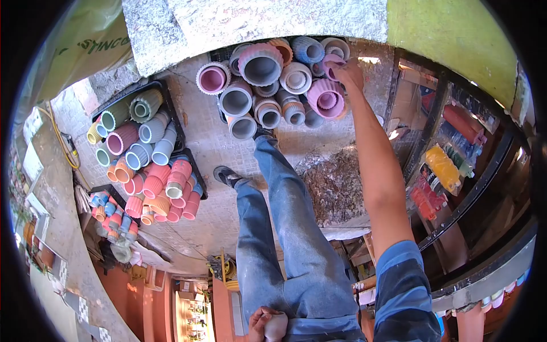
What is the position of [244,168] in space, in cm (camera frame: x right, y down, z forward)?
(-17.5, -5.0, 94.5)

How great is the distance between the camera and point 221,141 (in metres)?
0.800

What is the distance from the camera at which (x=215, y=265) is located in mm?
1699

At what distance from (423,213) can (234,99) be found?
3.486 feet

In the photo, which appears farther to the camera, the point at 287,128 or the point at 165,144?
the point at 287,128

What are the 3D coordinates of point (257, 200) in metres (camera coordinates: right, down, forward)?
(-0.088, 0.108, 0.824)

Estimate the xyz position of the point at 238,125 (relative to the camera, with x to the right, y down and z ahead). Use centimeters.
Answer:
(-12.3, -17.1, 54.8)

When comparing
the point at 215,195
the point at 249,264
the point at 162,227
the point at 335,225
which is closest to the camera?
the point at 249,264

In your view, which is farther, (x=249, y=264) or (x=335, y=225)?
(x=335, y=225)

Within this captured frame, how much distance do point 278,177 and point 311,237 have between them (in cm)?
25.7

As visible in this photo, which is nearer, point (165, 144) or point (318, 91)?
point (318, 91)

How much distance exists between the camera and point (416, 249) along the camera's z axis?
162 millimetres

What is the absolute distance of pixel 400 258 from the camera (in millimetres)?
160

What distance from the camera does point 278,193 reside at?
57.2cm

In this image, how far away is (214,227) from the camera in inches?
52.56

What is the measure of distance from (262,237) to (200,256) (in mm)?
1541

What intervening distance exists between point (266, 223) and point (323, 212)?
28.8 centimetres

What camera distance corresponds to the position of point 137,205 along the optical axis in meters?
0.676

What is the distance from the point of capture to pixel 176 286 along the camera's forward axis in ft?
7.693

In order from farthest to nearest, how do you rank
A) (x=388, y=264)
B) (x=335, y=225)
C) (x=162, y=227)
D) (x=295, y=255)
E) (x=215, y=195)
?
1. (x=162, y=227)
2. (x=215, y=195)
3. (x=335, y=225)
4. (x=295, y=255)
5. (x=388, y=264)

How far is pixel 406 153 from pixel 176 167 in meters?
1.491

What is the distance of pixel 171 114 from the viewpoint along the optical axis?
611 mm

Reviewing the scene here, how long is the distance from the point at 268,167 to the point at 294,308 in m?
0.495
